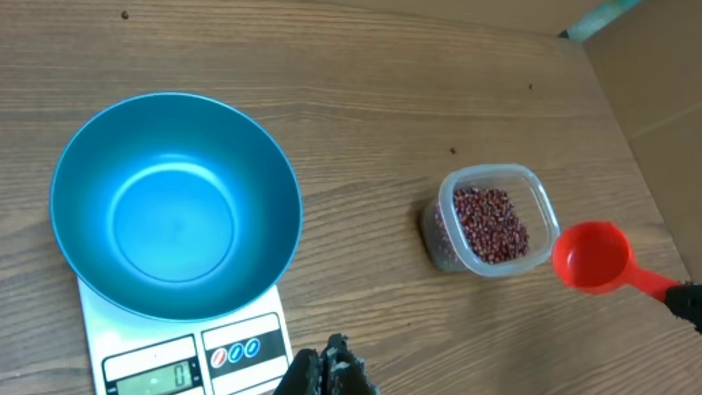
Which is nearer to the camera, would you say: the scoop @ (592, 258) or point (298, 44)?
The scoop @ (592, 258).
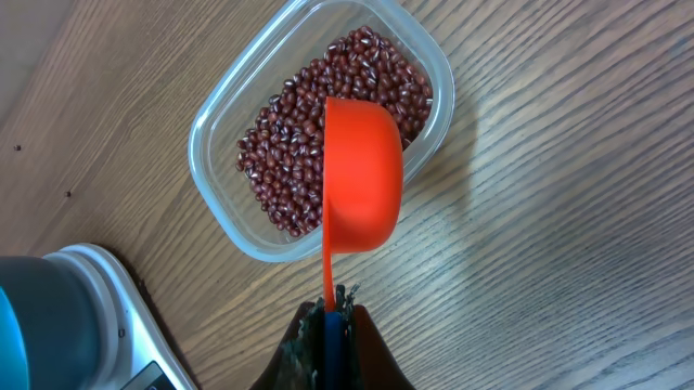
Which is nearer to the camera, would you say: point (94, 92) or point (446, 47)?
Point (446, 47).
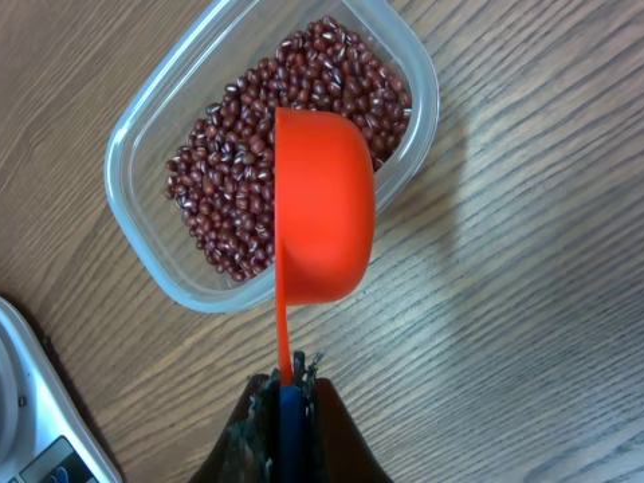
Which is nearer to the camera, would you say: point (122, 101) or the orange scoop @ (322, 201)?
The orange scoop @ (322, 201).
